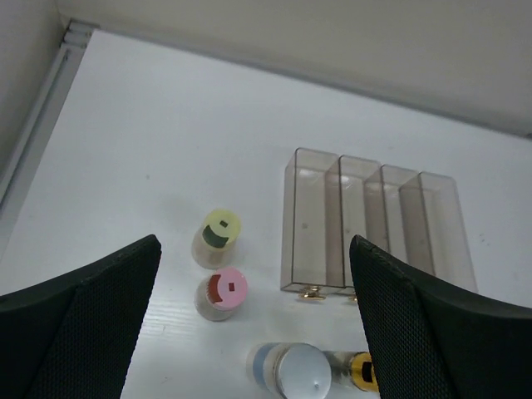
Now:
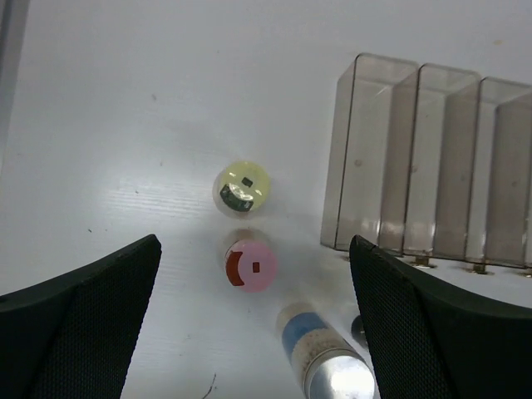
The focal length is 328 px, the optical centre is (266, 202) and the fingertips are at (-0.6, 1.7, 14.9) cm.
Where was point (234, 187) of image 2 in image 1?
[214, 227]
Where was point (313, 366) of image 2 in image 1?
[281, 360]
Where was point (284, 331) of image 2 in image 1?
[253, 363]
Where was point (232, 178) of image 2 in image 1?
[212, 221]
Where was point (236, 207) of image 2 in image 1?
[214, 244]
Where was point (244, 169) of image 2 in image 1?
[222, 214]
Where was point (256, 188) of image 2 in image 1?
[230, 229]
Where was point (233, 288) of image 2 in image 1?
[208, 326]
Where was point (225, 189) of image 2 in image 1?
[207, 229]
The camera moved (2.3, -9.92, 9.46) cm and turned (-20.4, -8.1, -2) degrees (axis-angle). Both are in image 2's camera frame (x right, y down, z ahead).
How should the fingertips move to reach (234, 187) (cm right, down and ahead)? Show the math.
In image 1: (214, 227)
Lens distortion: small
With the camera's turn undone = (214, 227) rotated by (20.4, 8.1, 2) degrees = (261, 107)
Disparity in y = 107 - 187 = -80 px
Pixels from centre = 107 - 202 = -95 px
Depth = (focal length * move down - pixels from centre * move ahead) / disparity = (328 * (-9.92) - (-95) * 9.46) / (-80) = (-3253.76 - (-898.7)) / (-80) = -2355.06 / (-80) = 29.4 cm
Right of the camera = (x - centre x) * depth / focal length = (234 - 266) * 29.4 / 328 = -2.9 cm
Down from the camera = (y - centre y) * depth / focal length = (187 - 202) * 29.4 / 328 = -1.3 cm
Offset = (right, down, depth) - fingertips = (-2.9, -1.3, 29.4) - (-0.6, 1.7, 14.9) = (-2.3, -3.0, 14.5) cm
Is that point where the fingertips would close? no
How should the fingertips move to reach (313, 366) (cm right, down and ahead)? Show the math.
In image 1: (281, 360)
Lens distortion: small
With the camera's turn undone = (281, 360) rotated by (20.4, 8.1, 2) degrees = (322, 235)
Disparity in y = 235 - 366 = -131 px
Pixels from centre = 235 - 202 = 33 px
Depth = (focal length * move down - pixels from centre * move ahead) / disparity = (328 * (-9.92) - 33 * 9.46) / (-131) = (-3253.76 - 312.18) / (-131) = -3565.94 / (-131) = 27.2 cm
Right of the camera: about 4.0 cm
Down from the camera: about 13.8 cm
Offset = (right, down, depth) - fingertips = (4.0, 13.8, 27.2) - (-0.6, 1.7, 14.9) = (4.6, 12.1, 12.3) cm
Is that point where the fingertips would close? no
